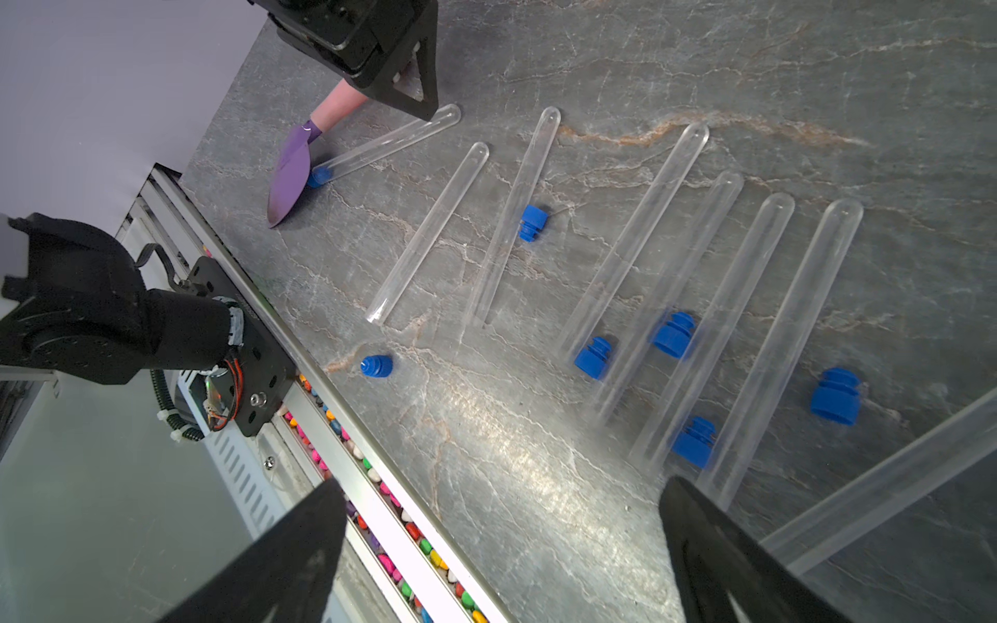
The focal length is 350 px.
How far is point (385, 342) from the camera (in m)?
0.269
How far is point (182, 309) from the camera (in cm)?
28.7
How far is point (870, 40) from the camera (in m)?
0.183
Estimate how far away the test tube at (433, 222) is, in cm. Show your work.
Physical size ≈ 15.6 cm
Endpoints: (370, 322), (485, 143)
Size in the image = √((485 − 370)² + (322 − 143)²) = 213 px
Depth = focal length × physical size / size in the image = 350 × 15.6 / 213 = 25.6 cm
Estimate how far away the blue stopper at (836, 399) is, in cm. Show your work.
Physical size ≈ 2.3 cm
Endpoints: (830, 419), (847, 370)
Size in the image = √((847 − 830)² + (419 − 370)²) = 52 px
Depth = focal length × physical size / size in the image = 350 × 2.3 / 52 = 15.5 cm
